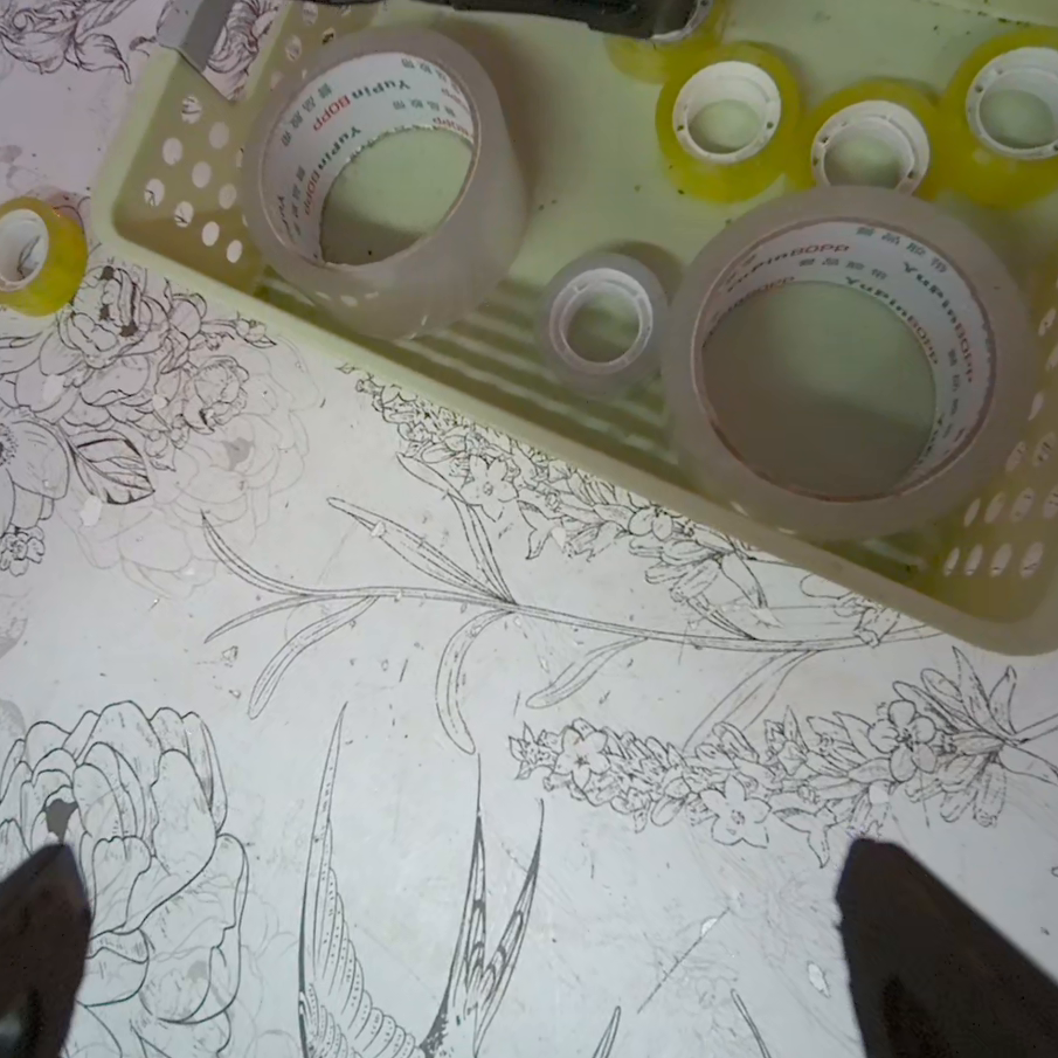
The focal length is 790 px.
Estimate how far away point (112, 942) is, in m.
0.304
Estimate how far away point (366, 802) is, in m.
0.287
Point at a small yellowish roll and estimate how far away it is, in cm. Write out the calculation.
Position in the image: (1036, 66)
Edge pixels: (1030, 27), (1037, 197)
Apparent span = √((1037 − 1030)² + (197 − 27)²) = 170 px
Real span ≈ 5.2 cm
Depth = focal length × real span ÷ apparent span = 790 × 5.2 ÷ 170 = 24.2 cm
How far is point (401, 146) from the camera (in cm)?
32.4
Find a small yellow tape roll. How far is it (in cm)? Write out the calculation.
Position in the image: (30, 246)
Edge pixels: (10, 307), (48, 203)
Apparent span = √((48 − 10)² + (307 − 203)²) = 111 px
Real span ≈ 4.6 cm
Depth = focal length × real span ÷ apparent span = 790 × 4.6 ÷ 111 = 32.7 cm
